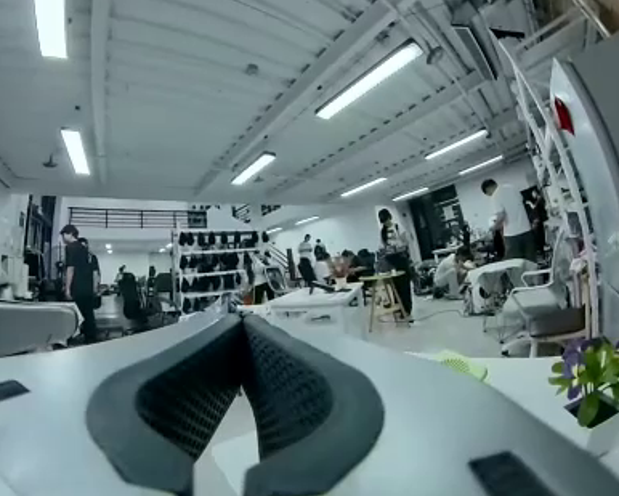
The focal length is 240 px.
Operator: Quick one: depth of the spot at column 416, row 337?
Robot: 275 centimeters
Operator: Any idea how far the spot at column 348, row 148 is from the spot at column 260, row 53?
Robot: 260 centimeters
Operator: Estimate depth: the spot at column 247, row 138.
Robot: 306 centimeters
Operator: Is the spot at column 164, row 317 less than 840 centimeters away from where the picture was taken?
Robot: yes
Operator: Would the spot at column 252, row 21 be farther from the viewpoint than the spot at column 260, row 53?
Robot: no
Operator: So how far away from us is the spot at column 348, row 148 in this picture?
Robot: 408 centimeters
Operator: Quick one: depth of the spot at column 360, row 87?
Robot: 198 centimeters
